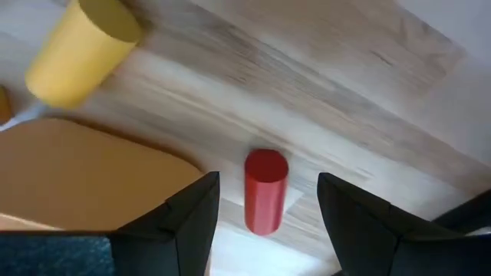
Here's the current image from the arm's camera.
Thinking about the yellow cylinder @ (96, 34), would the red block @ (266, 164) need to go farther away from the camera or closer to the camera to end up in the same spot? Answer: closer
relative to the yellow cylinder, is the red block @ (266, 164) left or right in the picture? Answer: right
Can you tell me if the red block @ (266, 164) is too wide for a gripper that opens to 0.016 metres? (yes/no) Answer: Yes.
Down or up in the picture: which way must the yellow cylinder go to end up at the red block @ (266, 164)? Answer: down
